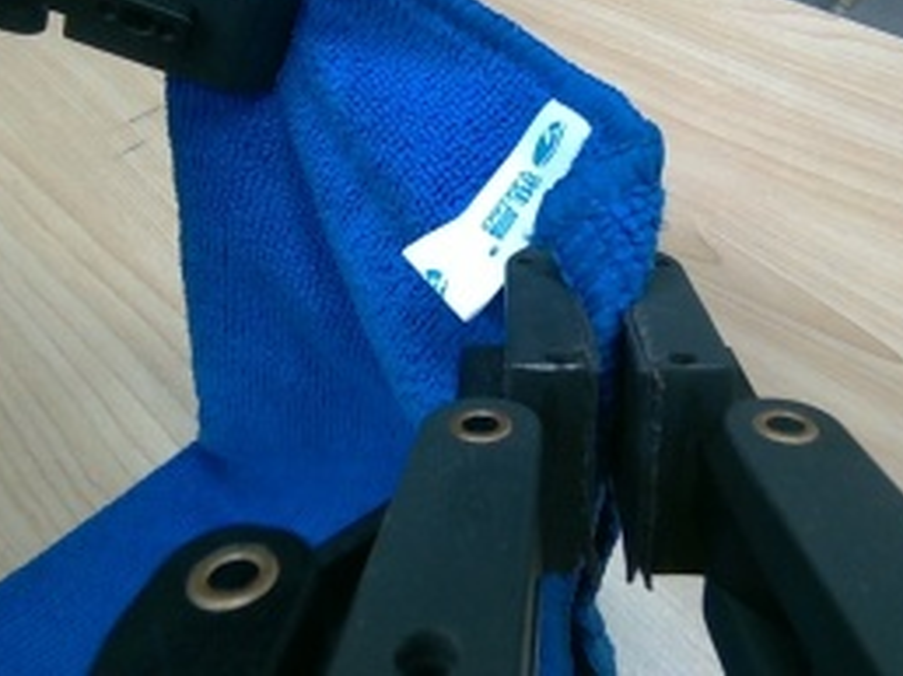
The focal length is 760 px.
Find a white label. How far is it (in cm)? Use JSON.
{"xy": [498, 211], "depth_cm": 10.1}
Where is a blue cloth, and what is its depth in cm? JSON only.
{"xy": [341, 239], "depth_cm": 12.9}
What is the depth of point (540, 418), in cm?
7.4
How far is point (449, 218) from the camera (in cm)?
10.8
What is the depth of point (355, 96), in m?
0.129
